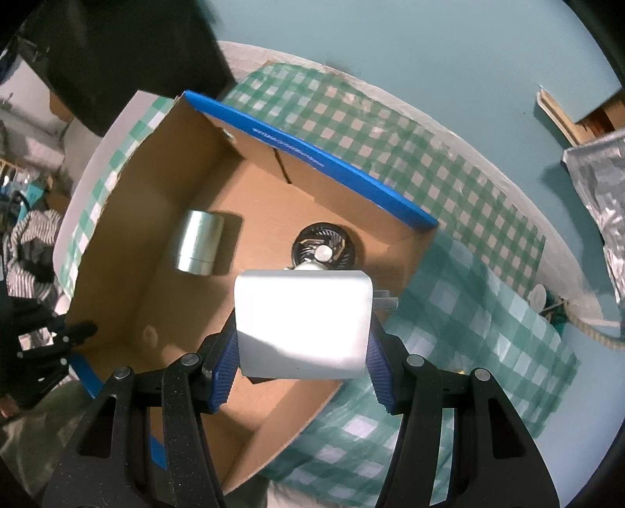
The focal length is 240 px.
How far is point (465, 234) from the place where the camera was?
1.831ft

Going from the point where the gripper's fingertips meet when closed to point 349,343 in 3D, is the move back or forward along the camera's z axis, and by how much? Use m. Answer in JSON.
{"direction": "back", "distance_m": 0.035}

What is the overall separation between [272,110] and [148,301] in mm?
638

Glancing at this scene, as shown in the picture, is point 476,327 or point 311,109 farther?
point 311,109

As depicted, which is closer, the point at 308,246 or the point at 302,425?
the point at 302,425

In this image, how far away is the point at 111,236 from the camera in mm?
172

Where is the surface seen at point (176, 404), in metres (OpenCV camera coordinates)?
(-0.036, 0.043, 0.052)

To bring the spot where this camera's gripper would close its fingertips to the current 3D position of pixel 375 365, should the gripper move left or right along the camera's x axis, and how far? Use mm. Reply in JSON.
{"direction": "right", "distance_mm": 28}

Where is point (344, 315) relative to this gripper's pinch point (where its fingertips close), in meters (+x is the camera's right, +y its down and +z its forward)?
(0.016, -0.012, -0.036)

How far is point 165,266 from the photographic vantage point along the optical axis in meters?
0.26

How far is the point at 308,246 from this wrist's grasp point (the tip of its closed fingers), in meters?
0.10

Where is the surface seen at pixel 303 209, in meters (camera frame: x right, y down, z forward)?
(0.001, -0.045, 0.250)

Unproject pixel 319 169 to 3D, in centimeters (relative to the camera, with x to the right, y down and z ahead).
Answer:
(1.2, -5.7, 15.8)

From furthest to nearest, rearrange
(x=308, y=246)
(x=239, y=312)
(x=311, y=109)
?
1. (x=311, y=109)
2. (x=308, y=246)
3. (x=239, y=312)

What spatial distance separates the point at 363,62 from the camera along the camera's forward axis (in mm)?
493

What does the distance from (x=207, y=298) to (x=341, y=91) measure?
68.0 centimetres

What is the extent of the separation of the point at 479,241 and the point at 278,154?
64.4cm

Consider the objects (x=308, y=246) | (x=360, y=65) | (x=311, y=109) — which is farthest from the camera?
(x=311, y=109)

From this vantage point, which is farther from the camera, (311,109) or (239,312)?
(311,109)

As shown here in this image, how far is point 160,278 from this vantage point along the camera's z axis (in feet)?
0.84

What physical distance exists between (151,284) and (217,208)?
130 mm

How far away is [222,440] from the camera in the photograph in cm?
21.0

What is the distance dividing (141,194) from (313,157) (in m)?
0.16

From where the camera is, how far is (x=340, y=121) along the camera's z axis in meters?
0.62

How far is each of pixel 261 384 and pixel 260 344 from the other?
0.18 meters

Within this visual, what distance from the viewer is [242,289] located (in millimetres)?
93

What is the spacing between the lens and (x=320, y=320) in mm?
93
